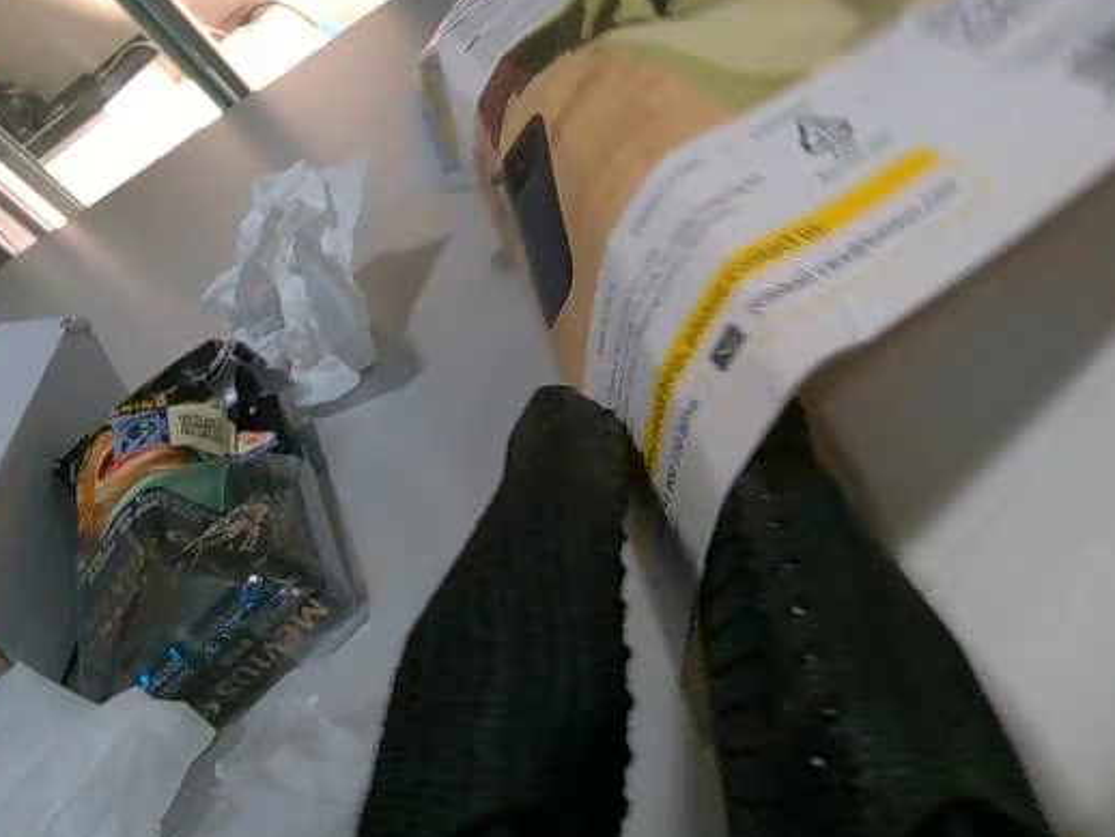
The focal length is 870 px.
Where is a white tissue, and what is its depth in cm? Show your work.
Position in the image: (289, 295)
Edges: (281, 172), (295, 402)
Apparent span = √((295 − 281)² + (402 − 172)²) = 230 px
Physical span ≈ 7.1 cm
Distance from the camera = focal length × physical span / apparent span = 870 × 7.1 / 230 = 26.9 cm
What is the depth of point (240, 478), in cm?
20.5
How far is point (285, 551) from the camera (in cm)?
18.1
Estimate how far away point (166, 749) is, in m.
0.149
